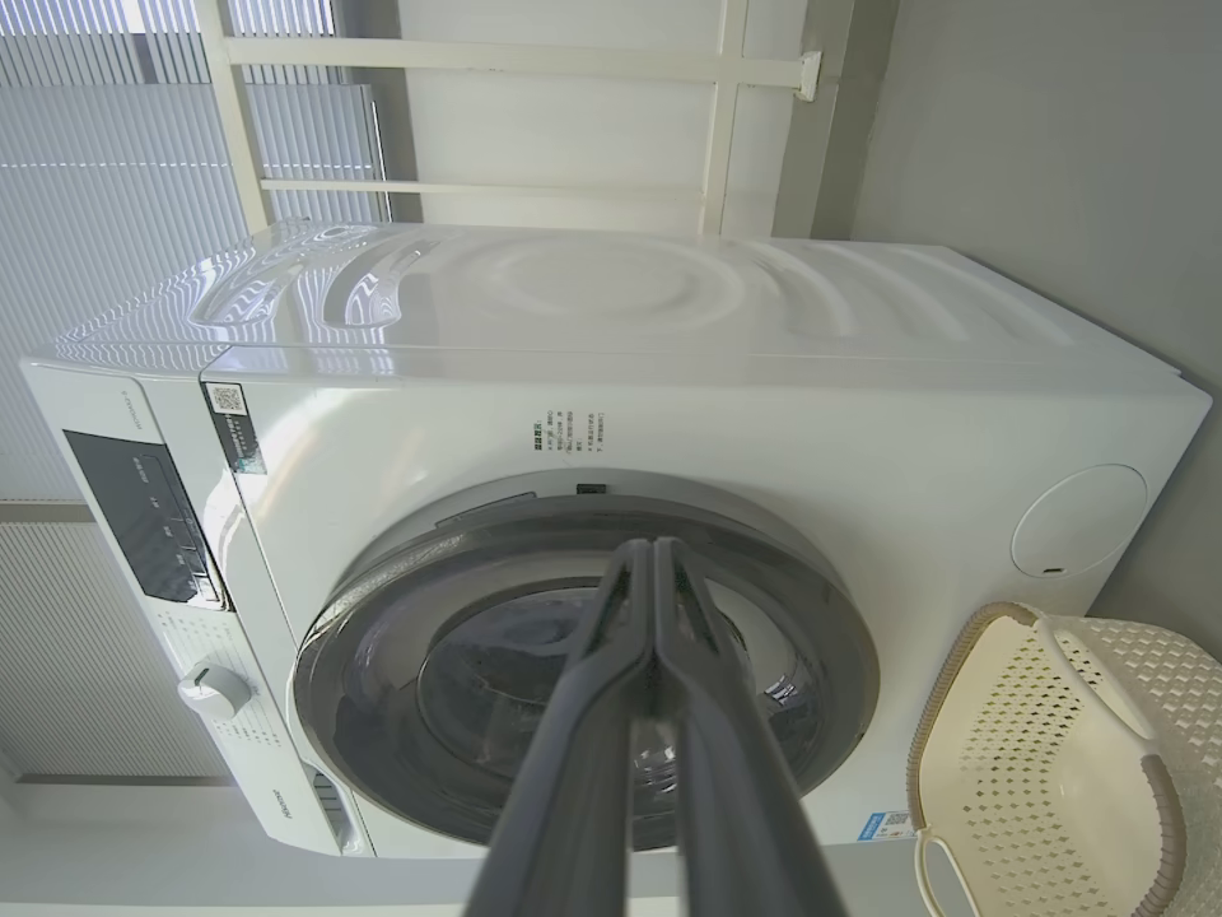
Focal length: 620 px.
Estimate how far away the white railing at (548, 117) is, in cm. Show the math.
Physical size ≈ 75.6 cm
Edges: (220, 117), (735, 117)
Size in the image = 735 - 220 = 515 px
Distance = focal length · physical size / size in the image = 620 · 75.6 / 515 = 91.0 cm
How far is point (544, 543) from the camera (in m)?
0.369
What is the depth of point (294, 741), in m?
0.542
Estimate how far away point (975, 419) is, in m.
0.391
